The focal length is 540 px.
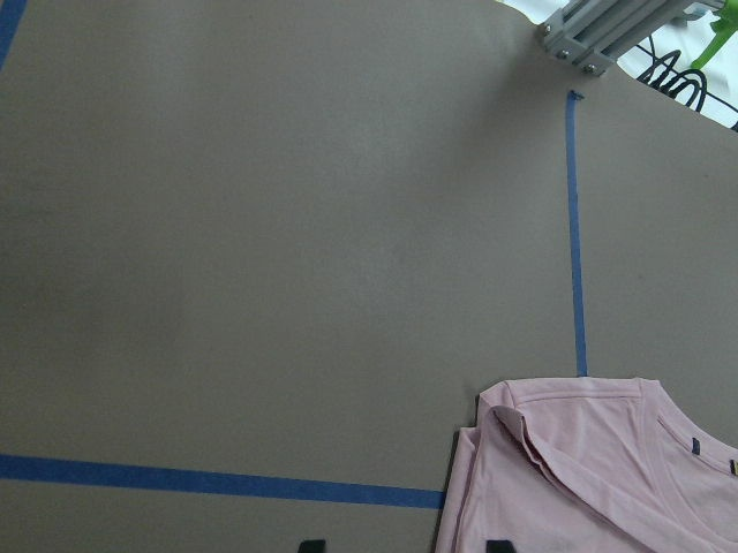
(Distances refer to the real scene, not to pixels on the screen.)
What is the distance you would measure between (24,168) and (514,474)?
1.073 feet

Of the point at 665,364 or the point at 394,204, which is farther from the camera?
the point at 665,364

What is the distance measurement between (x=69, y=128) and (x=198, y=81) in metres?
0.079

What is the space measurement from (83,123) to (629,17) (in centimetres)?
41.0

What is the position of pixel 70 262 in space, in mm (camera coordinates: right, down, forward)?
(-147, -9, 263)

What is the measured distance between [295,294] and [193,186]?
0.274 ft

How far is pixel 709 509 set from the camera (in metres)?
0.411

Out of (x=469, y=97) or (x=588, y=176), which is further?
(x=588, y=176)

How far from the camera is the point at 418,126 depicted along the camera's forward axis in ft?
1.271

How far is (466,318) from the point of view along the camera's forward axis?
359 mm

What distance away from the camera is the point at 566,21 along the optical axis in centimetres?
44.6

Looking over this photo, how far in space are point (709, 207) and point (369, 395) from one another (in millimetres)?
422

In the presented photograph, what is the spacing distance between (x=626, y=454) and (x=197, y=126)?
36.7 cm

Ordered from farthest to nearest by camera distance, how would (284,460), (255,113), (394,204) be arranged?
(394,204)
(255,113)
(284,460)

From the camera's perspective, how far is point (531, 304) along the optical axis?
1.272ft

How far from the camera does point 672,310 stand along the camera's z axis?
0.457 meters

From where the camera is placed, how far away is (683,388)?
0.436m

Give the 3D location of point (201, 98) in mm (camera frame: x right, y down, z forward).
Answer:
(-100, -107, 318)

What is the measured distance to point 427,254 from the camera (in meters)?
0.360

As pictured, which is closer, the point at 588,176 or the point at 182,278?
the point at 182,278

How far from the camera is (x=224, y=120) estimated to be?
321 millimetres

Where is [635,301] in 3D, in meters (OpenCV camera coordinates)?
(0.218, 0.018, 0.440)

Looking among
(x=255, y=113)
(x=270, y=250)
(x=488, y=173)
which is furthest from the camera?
(x=488, y=173)
